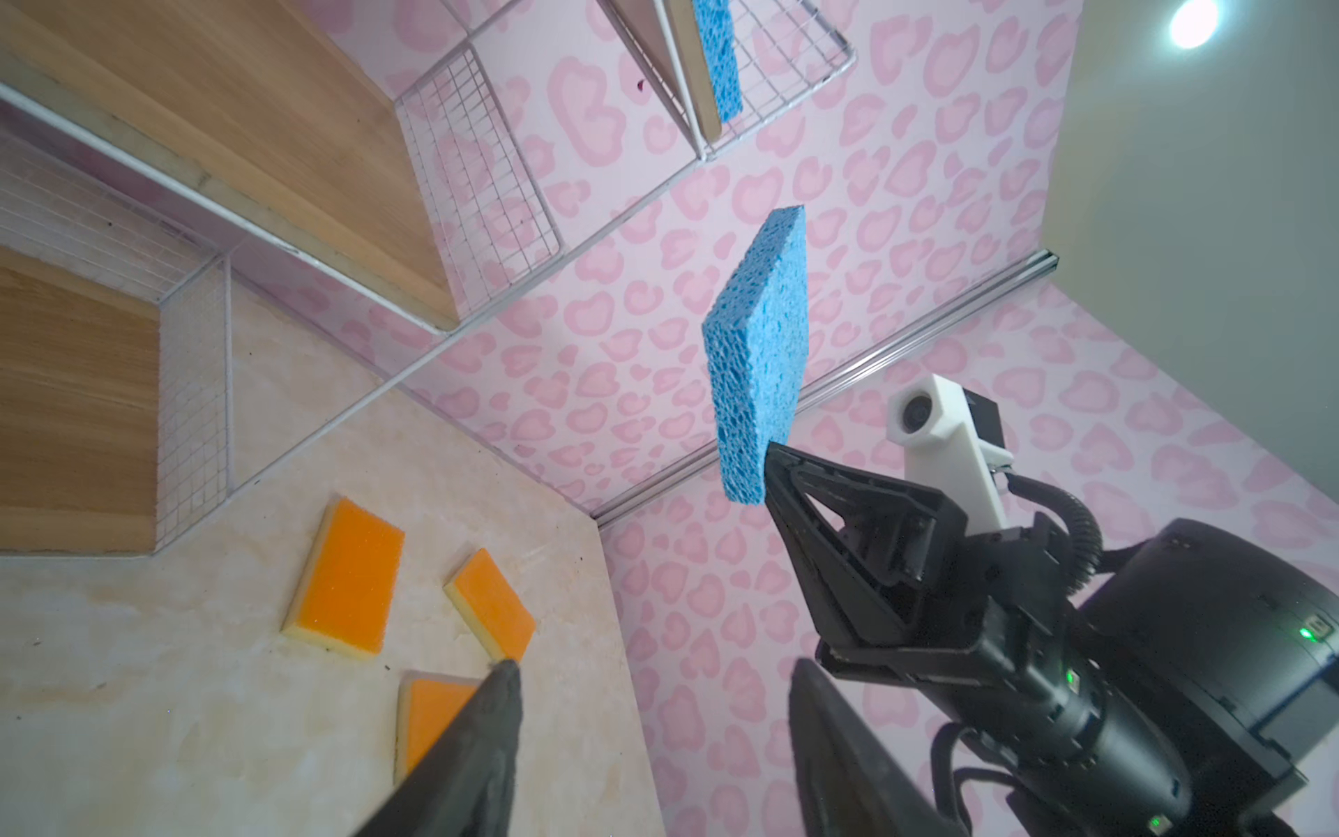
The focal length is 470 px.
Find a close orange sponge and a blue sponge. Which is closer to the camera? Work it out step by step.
Close orange sponge: pixel (434, 702), depth ~ 40.4 cm
Blue sponge: pixel (755, 326), depth ~ 15.6 cm
Compare the depths: 15.6 < 40.4
Closer to the camera: blue sponge
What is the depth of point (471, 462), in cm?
66.0
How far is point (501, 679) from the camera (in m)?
0.086
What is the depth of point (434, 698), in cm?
40.6
